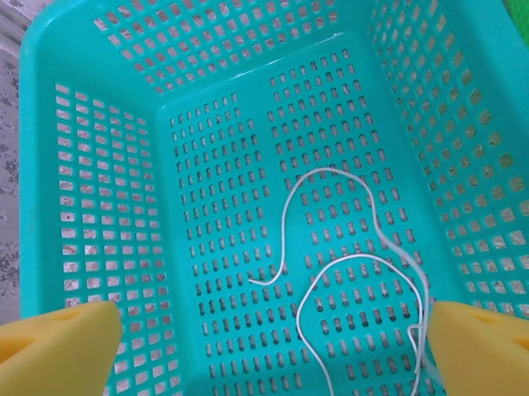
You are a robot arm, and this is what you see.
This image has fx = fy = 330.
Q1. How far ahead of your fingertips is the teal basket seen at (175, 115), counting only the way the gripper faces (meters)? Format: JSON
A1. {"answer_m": 0.229}

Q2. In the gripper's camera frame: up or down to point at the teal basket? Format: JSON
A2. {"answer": "up"}

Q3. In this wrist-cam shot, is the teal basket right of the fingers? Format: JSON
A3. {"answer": false}

